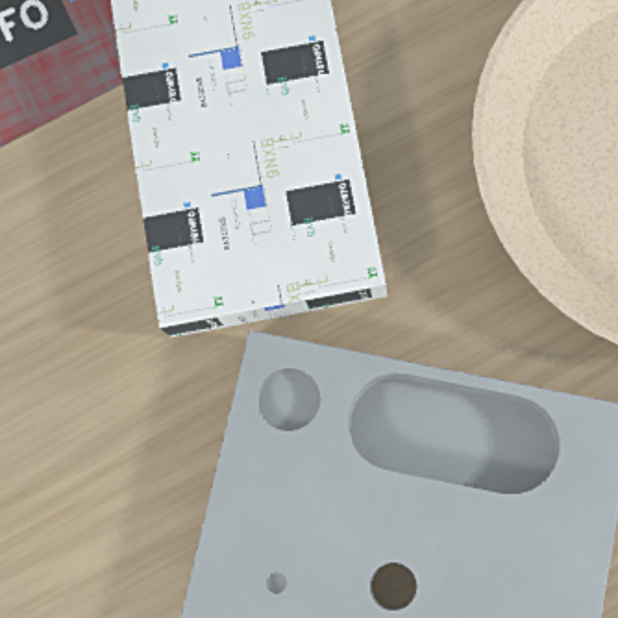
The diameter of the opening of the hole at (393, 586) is 2.0 cm.
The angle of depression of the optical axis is 75°.
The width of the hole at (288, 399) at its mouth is 2.8 cm.
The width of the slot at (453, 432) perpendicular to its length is 4.3 cm.
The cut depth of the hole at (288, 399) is 0.6 cm.
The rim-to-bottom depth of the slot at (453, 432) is 1.5 cm.
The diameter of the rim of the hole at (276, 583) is 0.9 cm.
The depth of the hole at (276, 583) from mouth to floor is 0.3 cm.
